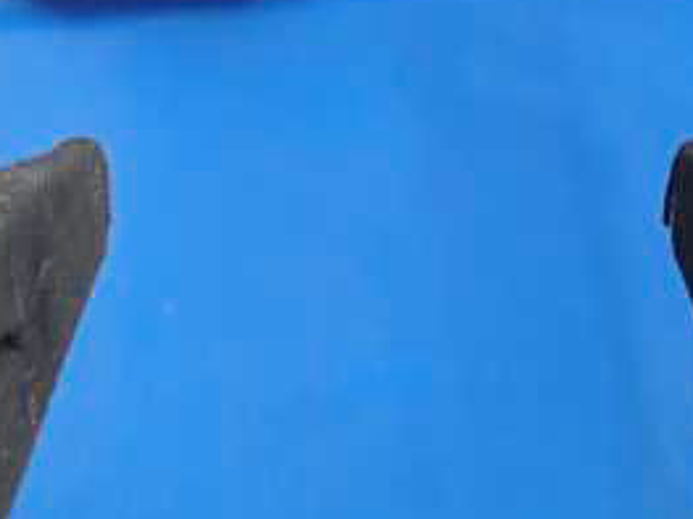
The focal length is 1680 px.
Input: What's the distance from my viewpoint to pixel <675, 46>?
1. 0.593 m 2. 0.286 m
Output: 1
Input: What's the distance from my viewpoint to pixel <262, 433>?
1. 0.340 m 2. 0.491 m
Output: 2
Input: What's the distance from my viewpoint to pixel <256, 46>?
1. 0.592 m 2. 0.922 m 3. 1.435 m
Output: 1
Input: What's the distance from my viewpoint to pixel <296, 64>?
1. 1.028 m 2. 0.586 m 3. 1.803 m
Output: 2
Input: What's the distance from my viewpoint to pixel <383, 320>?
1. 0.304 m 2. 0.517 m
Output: 2
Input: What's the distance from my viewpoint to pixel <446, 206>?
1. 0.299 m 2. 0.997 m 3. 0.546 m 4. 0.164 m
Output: 3
